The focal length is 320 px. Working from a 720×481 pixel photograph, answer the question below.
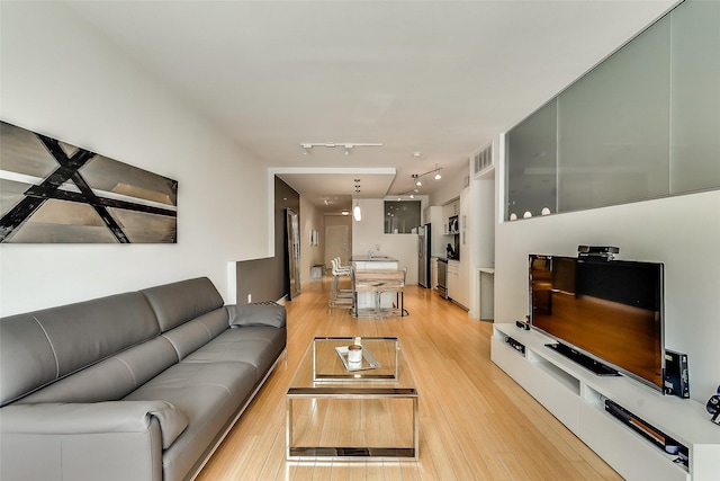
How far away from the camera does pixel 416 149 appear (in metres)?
4.99

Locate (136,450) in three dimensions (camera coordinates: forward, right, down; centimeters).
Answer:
(129, -90, 84)

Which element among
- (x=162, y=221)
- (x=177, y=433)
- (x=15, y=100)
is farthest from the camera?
(x=162, y=221)

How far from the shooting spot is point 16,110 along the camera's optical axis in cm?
168

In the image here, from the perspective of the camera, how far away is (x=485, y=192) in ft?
18.1

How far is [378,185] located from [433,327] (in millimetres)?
3655

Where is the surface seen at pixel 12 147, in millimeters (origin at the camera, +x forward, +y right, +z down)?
(1625, -1768, -476)

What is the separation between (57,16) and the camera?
76.2 inches

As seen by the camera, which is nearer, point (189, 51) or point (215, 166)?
point (189, 51)

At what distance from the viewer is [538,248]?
3.39m

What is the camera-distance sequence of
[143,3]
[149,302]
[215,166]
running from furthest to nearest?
[215,166] → [149,302] → [143,3]

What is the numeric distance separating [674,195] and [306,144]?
3.97 meters

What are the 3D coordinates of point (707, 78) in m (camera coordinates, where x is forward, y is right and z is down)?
(1.83, 1.99, -0.93)

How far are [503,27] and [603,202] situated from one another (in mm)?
1564

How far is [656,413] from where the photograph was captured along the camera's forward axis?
1617 mm

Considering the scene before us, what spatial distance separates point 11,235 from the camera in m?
1.63

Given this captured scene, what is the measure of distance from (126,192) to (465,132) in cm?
382

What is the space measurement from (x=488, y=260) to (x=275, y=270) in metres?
4.07

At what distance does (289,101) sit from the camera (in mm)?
3289

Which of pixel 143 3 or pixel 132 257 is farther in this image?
pixel 132 257

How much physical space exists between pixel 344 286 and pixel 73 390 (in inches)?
324

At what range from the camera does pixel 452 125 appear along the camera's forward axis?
157 inches

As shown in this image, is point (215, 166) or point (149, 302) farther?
point (215, 166)
